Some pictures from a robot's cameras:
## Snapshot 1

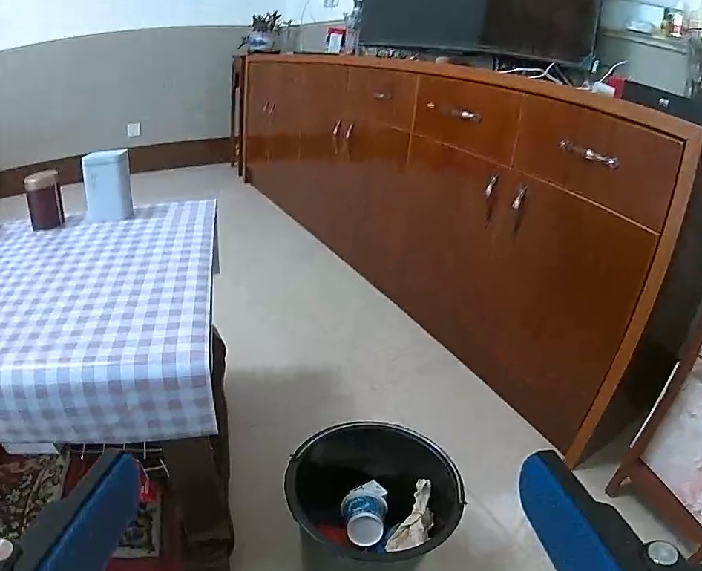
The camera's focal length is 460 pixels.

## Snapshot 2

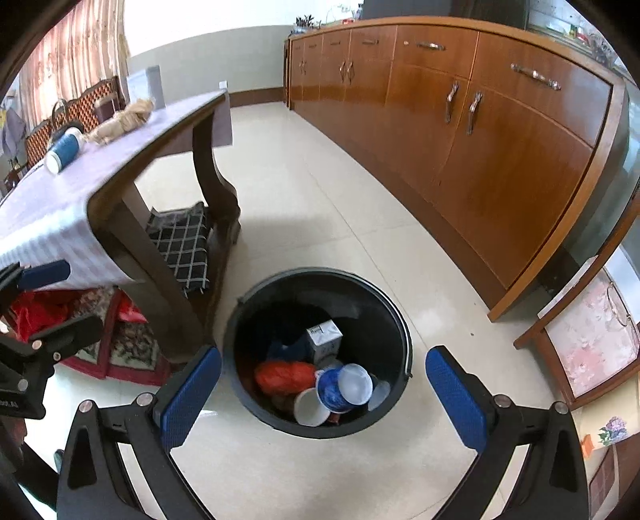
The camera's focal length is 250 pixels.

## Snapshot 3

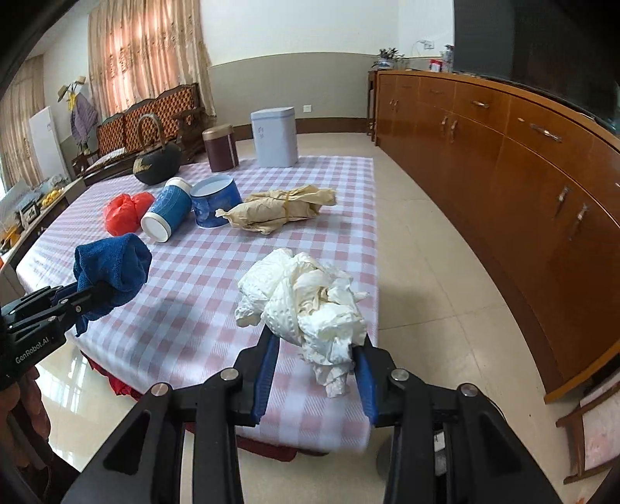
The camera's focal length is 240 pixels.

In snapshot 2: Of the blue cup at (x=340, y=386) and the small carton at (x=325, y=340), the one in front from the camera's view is the blue cup.
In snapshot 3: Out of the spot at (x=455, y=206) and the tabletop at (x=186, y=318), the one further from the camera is the spot at (x=455, y=206).
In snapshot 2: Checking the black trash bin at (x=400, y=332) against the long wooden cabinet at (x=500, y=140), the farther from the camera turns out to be the long wooden cabinet.
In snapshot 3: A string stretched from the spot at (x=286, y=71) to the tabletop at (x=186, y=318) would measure 2.68 metres.
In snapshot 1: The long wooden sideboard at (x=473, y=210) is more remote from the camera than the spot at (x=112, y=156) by 0.39 metres.
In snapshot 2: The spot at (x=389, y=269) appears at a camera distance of 0.71 metres.
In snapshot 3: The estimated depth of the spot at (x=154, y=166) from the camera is 0.45 metres.
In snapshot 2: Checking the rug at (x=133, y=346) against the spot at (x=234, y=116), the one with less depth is the rug at (x=133, y=346).
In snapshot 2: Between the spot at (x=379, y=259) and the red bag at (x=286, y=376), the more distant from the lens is the spot at (x=379, y=259).
